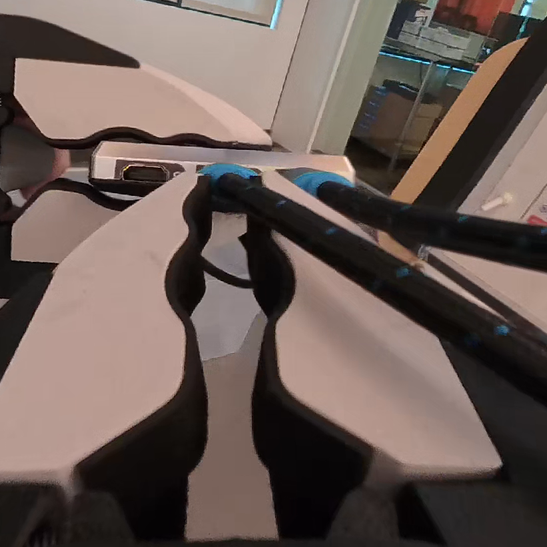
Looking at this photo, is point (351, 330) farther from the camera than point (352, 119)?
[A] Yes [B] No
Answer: [B] No
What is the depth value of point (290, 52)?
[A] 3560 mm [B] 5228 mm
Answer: [A] 3560 mm
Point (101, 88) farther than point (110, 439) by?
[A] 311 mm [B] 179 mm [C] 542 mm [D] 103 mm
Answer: [D] 103 mm
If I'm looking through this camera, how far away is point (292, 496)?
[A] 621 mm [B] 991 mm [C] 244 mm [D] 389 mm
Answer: [D] 389 mm
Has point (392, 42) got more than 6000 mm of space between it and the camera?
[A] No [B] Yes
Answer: [A] No
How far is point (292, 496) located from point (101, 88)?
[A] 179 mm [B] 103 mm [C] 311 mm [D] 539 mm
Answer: [C] 311 mm
